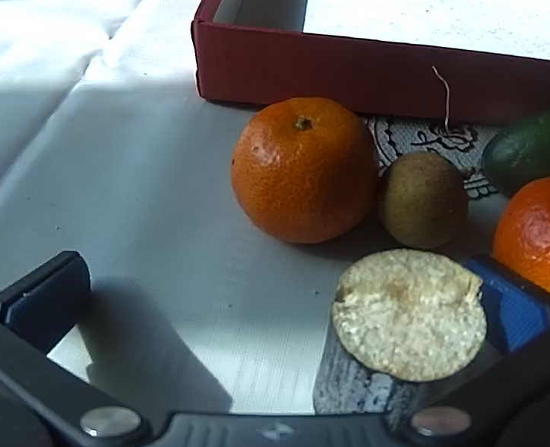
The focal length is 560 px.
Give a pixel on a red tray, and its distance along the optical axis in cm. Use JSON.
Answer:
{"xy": [443, 91], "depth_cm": 19.4}

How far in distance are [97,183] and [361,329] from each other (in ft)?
0.354

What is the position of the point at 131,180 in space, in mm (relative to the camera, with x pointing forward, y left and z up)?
(189, 49, 14)

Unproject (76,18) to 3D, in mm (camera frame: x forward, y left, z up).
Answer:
(266, 104, 103)

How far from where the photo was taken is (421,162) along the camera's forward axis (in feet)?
0.516

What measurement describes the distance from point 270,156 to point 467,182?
0.077 metres

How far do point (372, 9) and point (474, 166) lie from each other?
0.117 m

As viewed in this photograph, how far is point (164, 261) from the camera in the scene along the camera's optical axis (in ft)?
0.546

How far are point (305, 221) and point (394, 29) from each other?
0.473 feet

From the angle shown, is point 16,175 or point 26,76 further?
point 26,76

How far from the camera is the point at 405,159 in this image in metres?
0.161

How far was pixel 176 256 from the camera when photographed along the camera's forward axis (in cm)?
16.8

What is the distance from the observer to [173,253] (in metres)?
0.168

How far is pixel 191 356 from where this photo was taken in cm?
14.5

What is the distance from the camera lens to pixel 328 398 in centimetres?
12.9

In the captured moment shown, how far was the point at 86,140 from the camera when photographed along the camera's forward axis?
0.667ft

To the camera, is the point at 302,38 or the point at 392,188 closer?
the point at 392,188

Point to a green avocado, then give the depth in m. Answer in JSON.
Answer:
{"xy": [545, 148], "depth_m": 0.165}

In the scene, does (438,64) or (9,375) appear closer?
(9,375)
